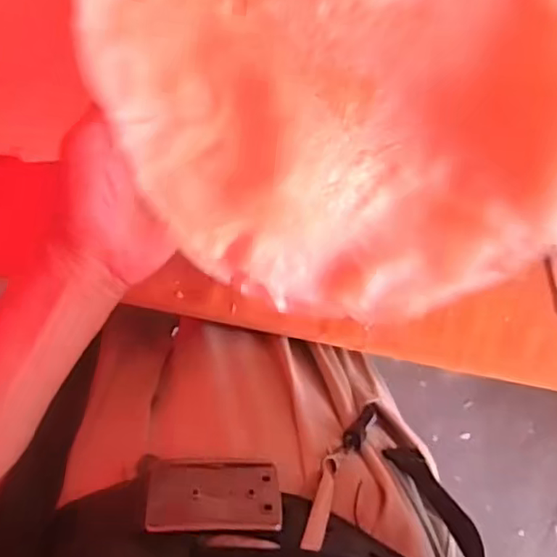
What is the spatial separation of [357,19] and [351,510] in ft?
1.02

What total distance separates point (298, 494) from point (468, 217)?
0.21 metres

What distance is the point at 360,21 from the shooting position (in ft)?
1.30

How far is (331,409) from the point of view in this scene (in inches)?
16.98

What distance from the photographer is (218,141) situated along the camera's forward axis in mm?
352

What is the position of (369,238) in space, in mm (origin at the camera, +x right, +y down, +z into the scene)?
(62, -34, 414)

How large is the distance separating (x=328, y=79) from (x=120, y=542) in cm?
29.6

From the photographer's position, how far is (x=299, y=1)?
15.05 inches

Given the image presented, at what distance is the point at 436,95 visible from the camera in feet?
1.36

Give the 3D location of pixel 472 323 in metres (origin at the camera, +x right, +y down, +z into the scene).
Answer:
(0.153, 0.027, 0.497)

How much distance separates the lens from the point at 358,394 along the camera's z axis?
0.48 m

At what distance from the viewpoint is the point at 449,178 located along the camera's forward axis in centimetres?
42.1

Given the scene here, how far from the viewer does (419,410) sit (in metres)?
1.45

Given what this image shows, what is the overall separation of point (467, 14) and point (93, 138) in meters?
0.29

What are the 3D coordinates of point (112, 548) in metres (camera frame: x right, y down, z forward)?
(-0.081, 0.122, 0.307)

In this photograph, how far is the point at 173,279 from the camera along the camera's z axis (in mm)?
445

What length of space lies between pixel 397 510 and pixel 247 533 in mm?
102

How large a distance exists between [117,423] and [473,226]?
0.27m
